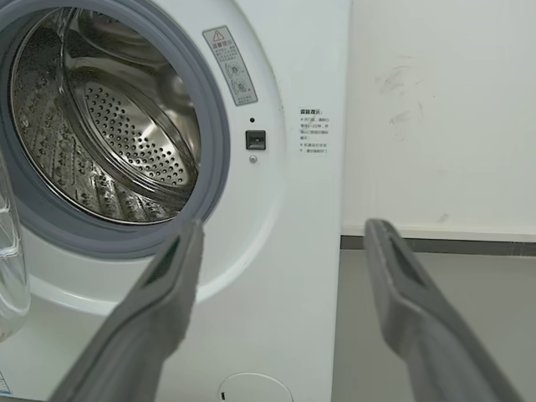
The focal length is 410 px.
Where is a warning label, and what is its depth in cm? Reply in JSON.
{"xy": [217, 35], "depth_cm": 42.2}
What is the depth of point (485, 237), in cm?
108.0
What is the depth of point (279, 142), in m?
0.456
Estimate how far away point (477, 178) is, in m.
1.034
